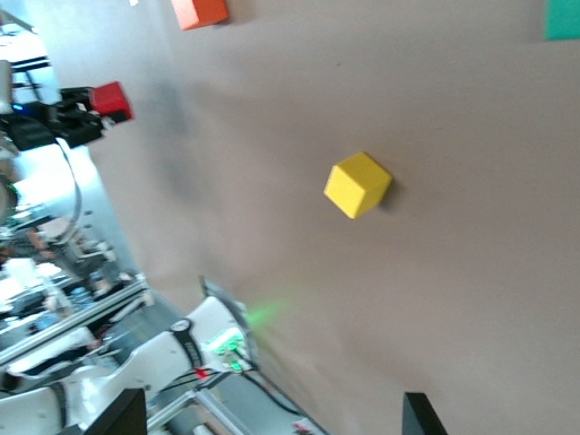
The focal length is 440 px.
Ignore everything else; how wide is the red block near (x=107, y=98) in cm?
Approximately 5.6 cm.
Now find how far the yellow cube near (x=356, y=186) is from the orange block near (x=198, y=0). (in cm)
Approximately 32.7 cm.
Would you mind estimating how wide the yellow cube near (x=356, y=186) is in cm?
Approximately 6.7 cm.
Depth-wise, which is further back, the red block near (x=107, y=98) or the yellow cube near (x=356, y=186)?
The red block.
